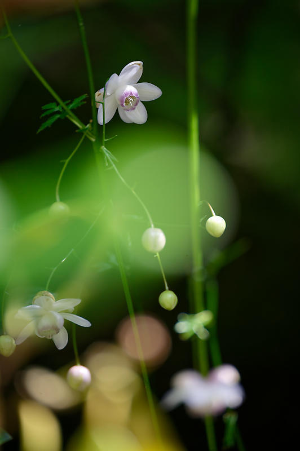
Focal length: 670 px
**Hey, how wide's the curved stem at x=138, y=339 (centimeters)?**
0.2 centimeters.

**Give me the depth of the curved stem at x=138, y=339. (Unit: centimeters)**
26.6 centimeters.

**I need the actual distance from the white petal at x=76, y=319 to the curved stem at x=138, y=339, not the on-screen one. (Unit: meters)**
0.026 meters.

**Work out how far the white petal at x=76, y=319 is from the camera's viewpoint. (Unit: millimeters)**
260 millimeters.

